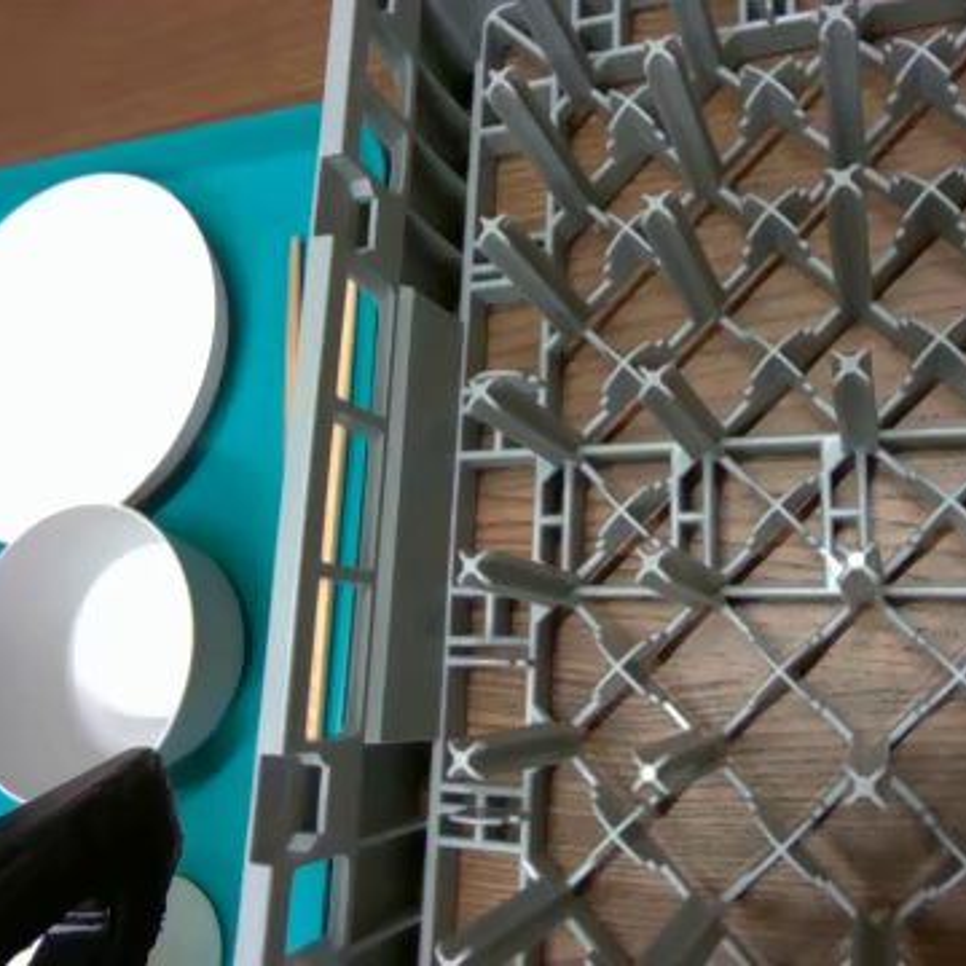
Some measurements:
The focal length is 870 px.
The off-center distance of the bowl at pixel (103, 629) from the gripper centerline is 22.1 cm left.
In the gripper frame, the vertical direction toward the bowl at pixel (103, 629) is down.
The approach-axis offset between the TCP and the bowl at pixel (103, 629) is 25.4 cm.
